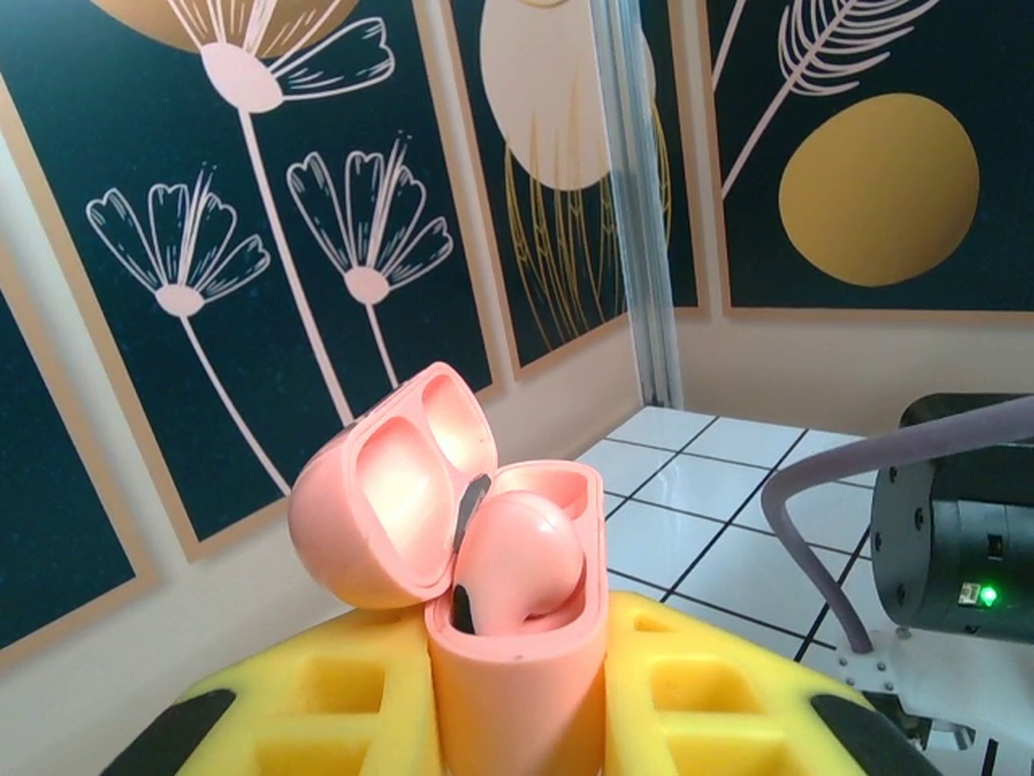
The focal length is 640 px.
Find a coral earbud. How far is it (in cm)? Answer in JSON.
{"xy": [522, 556], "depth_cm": 7.3}
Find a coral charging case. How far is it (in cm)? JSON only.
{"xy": [404, 440], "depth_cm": 8.5}
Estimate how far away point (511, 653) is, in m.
0.066
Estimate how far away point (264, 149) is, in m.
0.456
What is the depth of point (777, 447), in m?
0.649
